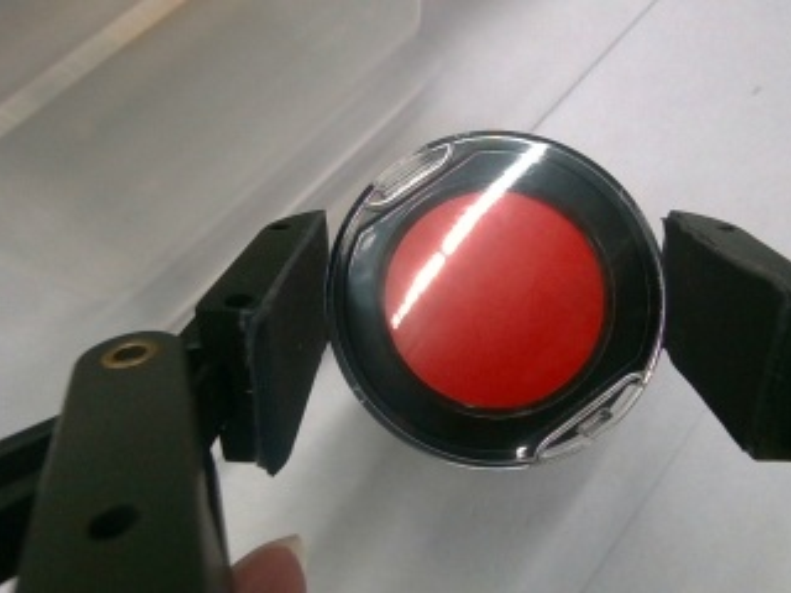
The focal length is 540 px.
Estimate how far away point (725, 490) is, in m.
0.146
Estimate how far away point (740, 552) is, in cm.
14.1
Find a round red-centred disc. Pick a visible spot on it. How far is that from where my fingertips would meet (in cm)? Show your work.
Where the fingertips would meet: at (483, 273), depth: about 10.8 cm
Round red-centred disc: at (495, 300), depth: about 9.0 cm
Forward = object depth - fingertip depth = 9.0 - 10.8 = -1.8 cm
Right of the fingertips: about 0.1 cm
Down from the fingertips: about 0.5 cm
Straight-line distance = sqrt(forward^2 + right^2 + down^2) = sqrt((-1.8)^2 + 0.1^2 + 0.5^2) = 1.9 cm
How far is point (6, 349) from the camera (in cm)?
14.3
